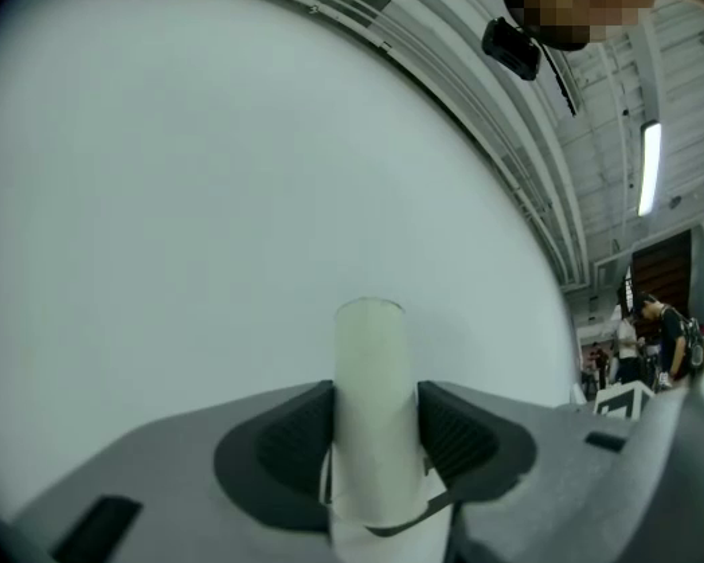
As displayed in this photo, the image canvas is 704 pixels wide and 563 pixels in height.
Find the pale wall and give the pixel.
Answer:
[194, 180]

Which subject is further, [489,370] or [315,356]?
[489,370]

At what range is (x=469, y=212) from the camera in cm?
58.8

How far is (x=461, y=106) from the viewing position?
34.61 inches

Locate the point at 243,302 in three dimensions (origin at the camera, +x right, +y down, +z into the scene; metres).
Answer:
(-0.109, 0.021, 0.195)

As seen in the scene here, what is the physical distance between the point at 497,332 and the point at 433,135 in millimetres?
768

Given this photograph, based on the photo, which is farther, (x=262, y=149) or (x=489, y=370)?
(x=489, y=370)

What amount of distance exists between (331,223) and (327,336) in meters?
0.15

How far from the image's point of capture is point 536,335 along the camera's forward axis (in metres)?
0.71

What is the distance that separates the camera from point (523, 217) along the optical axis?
140.2 cm

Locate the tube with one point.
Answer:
[370, 368]

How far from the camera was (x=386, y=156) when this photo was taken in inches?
16.30

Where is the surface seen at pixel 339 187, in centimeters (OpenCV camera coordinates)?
(-2.3, -15.0, 30.8)

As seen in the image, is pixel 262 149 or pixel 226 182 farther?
pixel 262 149

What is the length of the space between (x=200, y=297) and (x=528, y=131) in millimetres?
1636

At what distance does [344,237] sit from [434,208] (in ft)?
0.96

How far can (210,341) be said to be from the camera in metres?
0.17

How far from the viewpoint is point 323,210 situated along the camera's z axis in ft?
0.92

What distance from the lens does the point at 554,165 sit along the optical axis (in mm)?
1055
